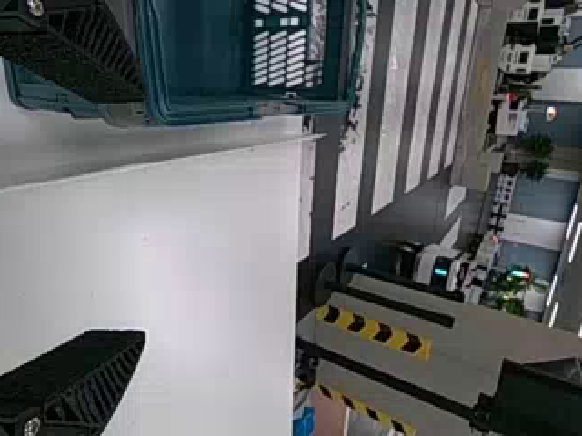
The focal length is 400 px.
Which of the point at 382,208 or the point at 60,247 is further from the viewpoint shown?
the point at 382,208

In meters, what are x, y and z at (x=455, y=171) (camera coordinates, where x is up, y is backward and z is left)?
(0.754, -6.350, -2.668)

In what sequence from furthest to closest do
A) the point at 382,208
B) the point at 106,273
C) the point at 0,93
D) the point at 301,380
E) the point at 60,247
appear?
the point at 382,208
the point at 301,380
the point at 106,273
the point at 60,247
the point at 0,93

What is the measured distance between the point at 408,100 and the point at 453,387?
245.4 cm

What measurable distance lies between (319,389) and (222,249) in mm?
2716

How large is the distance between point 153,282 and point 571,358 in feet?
6.331

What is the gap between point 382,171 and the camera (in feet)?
11.189

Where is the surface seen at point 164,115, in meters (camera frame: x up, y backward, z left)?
(0.063, -0.243, 0.078)

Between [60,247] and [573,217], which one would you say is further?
[573,217]

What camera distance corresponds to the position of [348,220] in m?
2.977

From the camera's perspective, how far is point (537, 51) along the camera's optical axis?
26.541 ft

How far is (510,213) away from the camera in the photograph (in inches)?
536.87

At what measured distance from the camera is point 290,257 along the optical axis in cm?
74.2

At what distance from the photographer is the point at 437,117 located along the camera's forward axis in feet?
15.413

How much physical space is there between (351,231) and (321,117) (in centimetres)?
112.0

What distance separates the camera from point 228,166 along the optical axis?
0.543m

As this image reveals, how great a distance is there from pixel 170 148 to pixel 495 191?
1503.8cm

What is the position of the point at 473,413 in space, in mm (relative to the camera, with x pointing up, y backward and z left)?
(-775, -1545, -723)

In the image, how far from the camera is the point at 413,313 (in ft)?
7.905

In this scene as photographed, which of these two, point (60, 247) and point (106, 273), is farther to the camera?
point (106, 273)

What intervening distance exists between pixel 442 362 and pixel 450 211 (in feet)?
16.749

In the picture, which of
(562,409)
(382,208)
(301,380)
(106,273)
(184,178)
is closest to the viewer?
(106,273)

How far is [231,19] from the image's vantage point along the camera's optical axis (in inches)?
19.37
